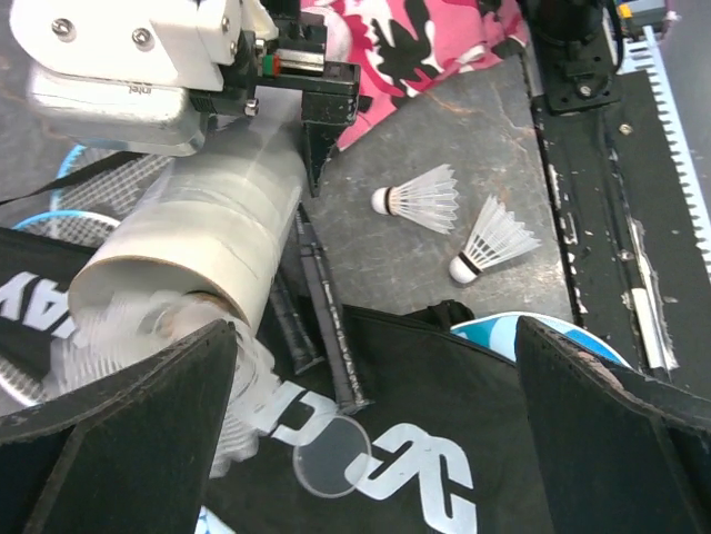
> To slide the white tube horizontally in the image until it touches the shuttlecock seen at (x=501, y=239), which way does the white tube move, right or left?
right
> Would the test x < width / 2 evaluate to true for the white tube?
yes
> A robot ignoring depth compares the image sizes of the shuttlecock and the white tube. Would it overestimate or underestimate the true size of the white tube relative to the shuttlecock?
overestimate
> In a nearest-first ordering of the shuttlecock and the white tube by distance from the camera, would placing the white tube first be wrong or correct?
correct
